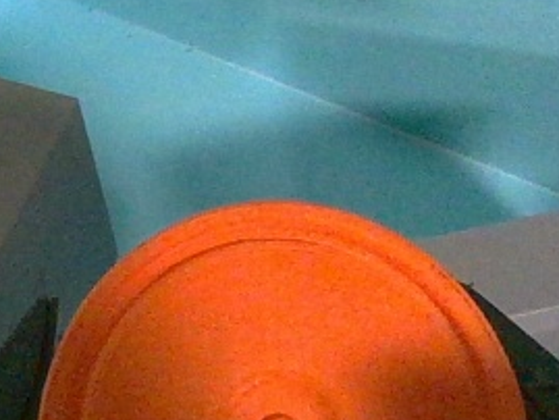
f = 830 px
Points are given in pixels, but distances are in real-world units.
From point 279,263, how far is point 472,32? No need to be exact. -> About 16 cm, straight-line.
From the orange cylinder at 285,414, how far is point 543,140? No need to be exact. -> About 19 cm, straight-line.
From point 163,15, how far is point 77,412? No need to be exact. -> About 22 cm, straight-line.
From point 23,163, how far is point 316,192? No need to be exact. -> About 11 cm, straight-line.
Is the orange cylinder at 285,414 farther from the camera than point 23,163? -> No
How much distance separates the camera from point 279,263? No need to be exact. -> Close to 8 cm.
